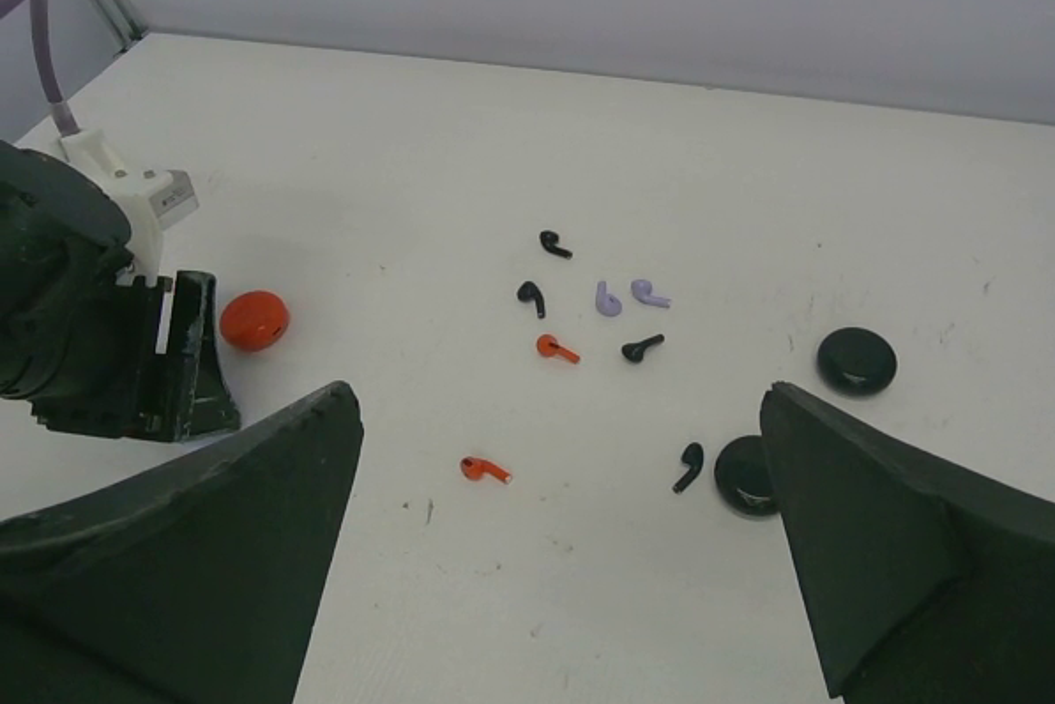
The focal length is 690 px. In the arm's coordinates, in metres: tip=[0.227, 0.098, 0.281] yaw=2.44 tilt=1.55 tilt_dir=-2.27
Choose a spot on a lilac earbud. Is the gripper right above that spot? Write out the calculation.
Lilac earbud: pixel (642, 287)
Spot straight below the gripper: (613, 667)
Offset right in the image ≈ 0.033 m
Offset up in the image ≈ 0.253 m
Image right, in the arm's axes = (cos(yaw), sin(yaw)) = (cos(2.44), sin(2.44)) = (-0.764, 0.645)
Image up, in the arm's axes = (-sin(yaw), cos(yaw)) = (-0.645, -0.764)
Move = offset right × image right + offset up × image up = 0.033 × (-0.764, 0.645) + 0.253 × (-0.645, -0.764) = (-0.188, -0.172) m
New position = tip + move = (0.227, 0.098) + (-0.188, -0.172) = (0.039, -0.074) m
Length of the move = √((-0.188)² + (-0.172)²) = 0.255 m
Lined up (within 0.02 m)? 0.255 ≥ 0.02, so no
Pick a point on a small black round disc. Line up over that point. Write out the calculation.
Small black round disc: pixel (854, 354)
Spot straight below the gripper: (613, 667)
Offset right in the image ≈ 0.164 m
Offset up in the image ≈ 0.176 m
Image right, in the arm's axes = (cos(yaw), sin(yaw)) = (cos(2.44), sin(2.44)) = (-0.764, 0.645)
Image up, in the arm's axes = (-sin(yaw), cos(yaw)) = (-0.645, -0.764)
Move = offset right × image right + offset up × image up = 0.164 × (-0.764, 0.645) + 0.176 × (-0.645, -0.764) = (-0.239, -0.029) m
New position = tip + move = (0.227, 0.098) + (-0.239, -0.029) = (-0.012, 0.069) m
Length of the move = √((-0.239)² + (-0.029)²) = 0.241 m
Lined up before the move (within 0.02 m)? 0.241 ≥ 0.02, so no
